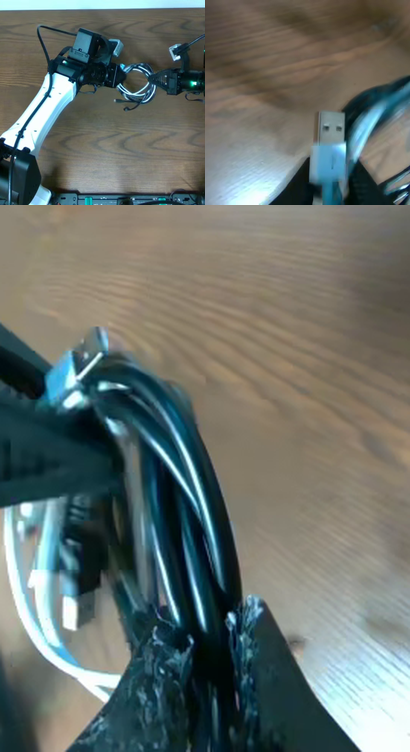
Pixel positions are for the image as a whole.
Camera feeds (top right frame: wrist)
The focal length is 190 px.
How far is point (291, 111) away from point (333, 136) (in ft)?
0.65

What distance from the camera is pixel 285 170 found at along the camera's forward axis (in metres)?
0.27

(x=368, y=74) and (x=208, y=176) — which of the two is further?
(x=368, y=74)

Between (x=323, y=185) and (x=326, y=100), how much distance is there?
228 mm

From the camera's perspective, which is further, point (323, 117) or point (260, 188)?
point (260, 188)

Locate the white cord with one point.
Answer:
(331,162)

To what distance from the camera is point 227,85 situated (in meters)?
0.25

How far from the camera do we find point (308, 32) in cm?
29.7

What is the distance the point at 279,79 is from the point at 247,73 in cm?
4.3

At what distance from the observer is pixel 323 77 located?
0.30m

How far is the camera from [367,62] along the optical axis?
0.34 meters

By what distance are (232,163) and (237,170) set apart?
0.01m

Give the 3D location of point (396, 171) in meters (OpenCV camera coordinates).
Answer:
(0.175, 0.137, 0.344)

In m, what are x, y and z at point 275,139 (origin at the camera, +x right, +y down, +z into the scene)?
(-0.043, 0.051, 0.264)

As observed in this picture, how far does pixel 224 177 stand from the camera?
0.781 feet

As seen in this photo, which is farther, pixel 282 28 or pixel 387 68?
pixel 387 68

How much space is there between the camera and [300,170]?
0.259 ft

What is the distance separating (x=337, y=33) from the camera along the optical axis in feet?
1.04
